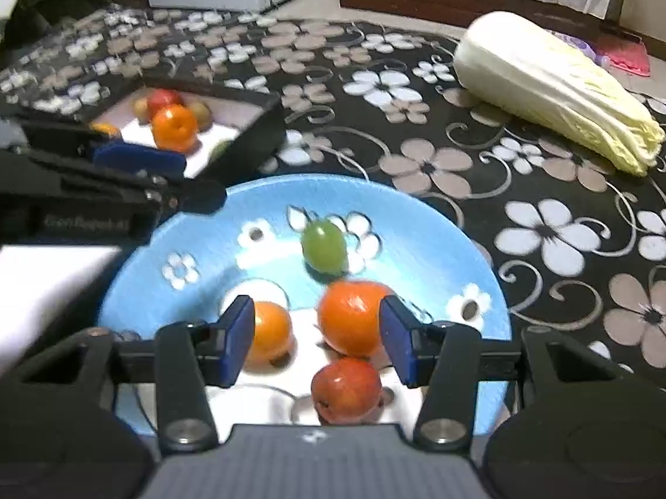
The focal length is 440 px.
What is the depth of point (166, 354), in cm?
7.8
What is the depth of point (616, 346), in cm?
19.5
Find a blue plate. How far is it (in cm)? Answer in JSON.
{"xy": [399, 213], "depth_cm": 25.0}
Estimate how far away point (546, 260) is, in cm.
24.7
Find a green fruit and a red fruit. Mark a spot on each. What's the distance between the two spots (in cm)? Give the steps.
Green fruit: at (323, 245), depth ≈ 23.9 cm
Red fruit: at (345, 389), depth ≈ 15.2 cm
Difference across the image ≈ 4.6 cm
Depth difference = 23.9 − 15.2 = 8.7 cm
Total distance = √(difference across the image² + depth difference²) = √(4.6² + 8.7²) = 9.8 cm
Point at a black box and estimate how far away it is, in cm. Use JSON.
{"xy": [263, 114], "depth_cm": 31.2}
